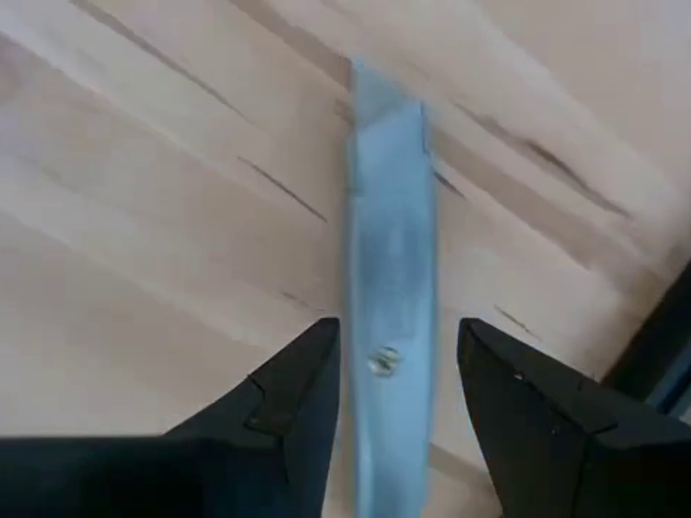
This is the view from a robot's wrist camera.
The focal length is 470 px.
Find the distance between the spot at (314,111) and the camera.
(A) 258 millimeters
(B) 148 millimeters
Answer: B
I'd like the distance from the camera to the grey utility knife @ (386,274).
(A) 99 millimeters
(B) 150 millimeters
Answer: B
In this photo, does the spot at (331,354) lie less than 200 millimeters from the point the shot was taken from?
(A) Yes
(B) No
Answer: A
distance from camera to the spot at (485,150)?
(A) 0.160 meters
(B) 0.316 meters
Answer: A
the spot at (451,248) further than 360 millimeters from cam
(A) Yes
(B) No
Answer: B
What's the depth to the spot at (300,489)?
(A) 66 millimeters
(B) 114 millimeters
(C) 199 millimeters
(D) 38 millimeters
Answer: A
